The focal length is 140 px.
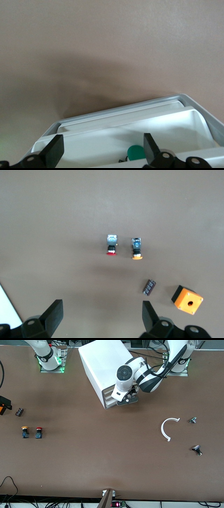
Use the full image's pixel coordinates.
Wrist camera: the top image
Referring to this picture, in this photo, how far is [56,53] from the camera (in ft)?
0.878

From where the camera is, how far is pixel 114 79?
0.272 m

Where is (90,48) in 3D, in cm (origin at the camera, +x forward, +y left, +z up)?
(25.8, 4.2, 7.0)

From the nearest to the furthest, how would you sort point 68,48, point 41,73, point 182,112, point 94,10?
point 182,112
point 94,10
point 68,48
point 41,73

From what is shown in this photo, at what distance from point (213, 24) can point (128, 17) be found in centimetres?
14.3

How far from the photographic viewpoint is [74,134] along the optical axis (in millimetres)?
214

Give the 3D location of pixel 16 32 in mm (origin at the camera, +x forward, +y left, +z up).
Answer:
(262, 189, 104)

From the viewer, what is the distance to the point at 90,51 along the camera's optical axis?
0.260 meters

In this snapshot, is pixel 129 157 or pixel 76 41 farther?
pixel 76 41

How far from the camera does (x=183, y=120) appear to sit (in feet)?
0.616

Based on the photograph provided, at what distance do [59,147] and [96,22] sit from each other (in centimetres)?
20.7

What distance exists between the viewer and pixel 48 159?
0.381ft

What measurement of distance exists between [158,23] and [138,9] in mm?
43

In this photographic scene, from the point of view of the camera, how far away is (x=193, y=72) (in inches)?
9.95

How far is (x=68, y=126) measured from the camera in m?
0.288

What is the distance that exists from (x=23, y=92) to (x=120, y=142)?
0.244 metres

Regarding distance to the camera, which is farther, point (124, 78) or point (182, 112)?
point (124, 78)

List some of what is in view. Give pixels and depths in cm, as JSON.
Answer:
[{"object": "white drawer tray", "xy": [115, 122], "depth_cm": 20.3}]
